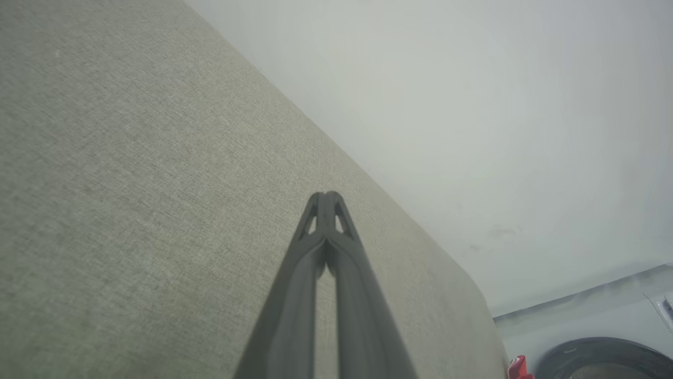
pixel (129, 356) depth from viewpoint:
12.1 cm
line length pixel (129, 356) to pixel (245, 240):
9.4 cm
3D distance between pixel (588, 219) and pixel (177, 313):
106.8 cm
depth reading for pixel (177, 313):
14.5 cm
farthest of pixel (595, 23) and pixel (245, 240):
pixel (595, 23)
pixel (588, 219) camera depth:
76.2 cm
